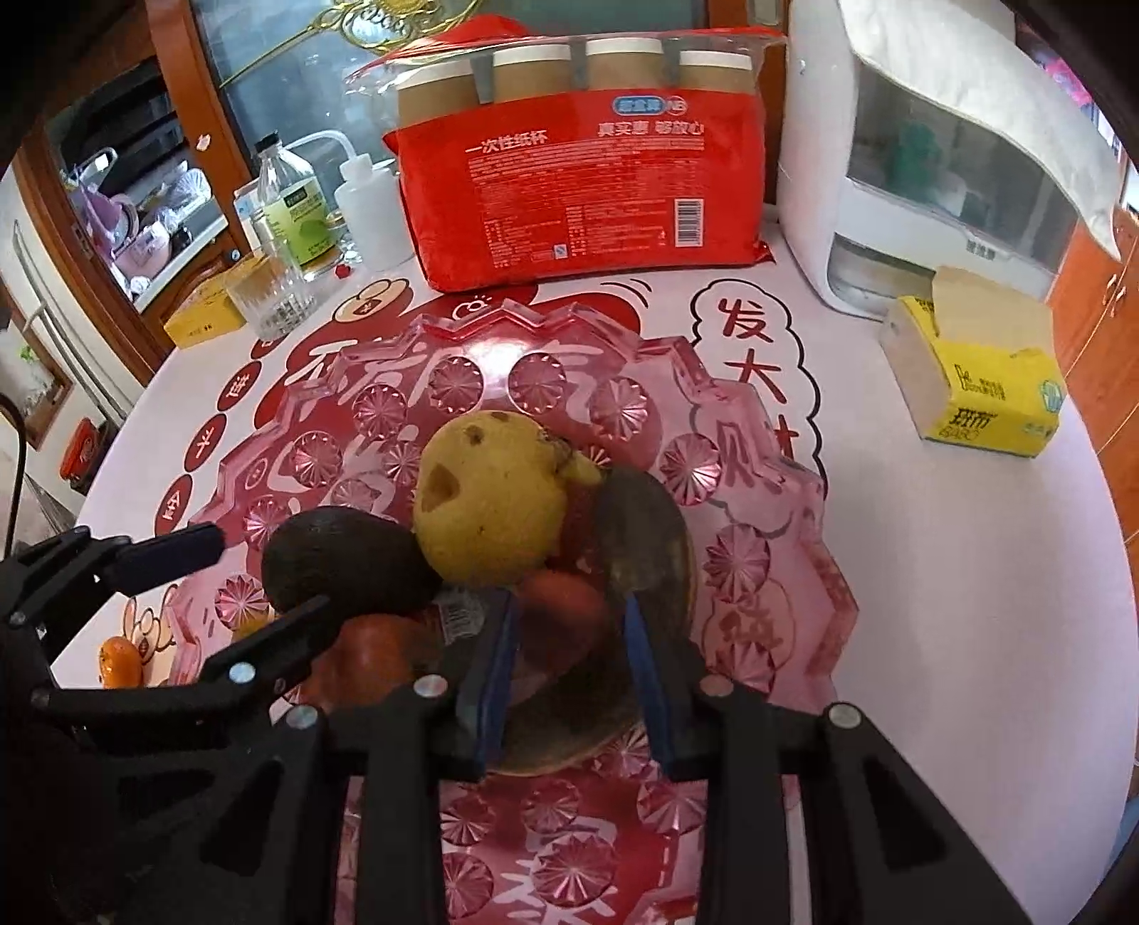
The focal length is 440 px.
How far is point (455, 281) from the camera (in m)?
0.315
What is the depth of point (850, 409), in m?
0.231
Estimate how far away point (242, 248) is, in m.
0.434
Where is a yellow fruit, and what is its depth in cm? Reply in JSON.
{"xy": [488, 511], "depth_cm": 15.1}
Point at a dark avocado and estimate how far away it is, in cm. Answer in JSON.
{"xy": [354, 557], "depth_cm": 15.4}
